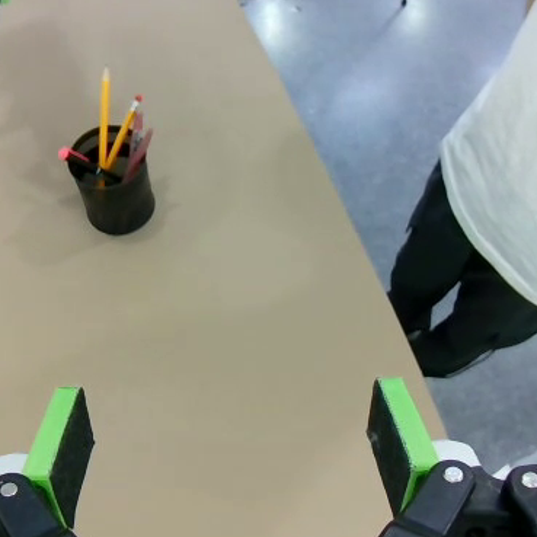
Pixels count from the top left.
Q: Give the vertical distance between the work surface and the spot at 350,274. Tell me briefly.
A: Its height is 0.0 centimetres.
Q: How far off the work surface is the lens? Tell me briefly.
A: The camera is at 52.6 centimetres.
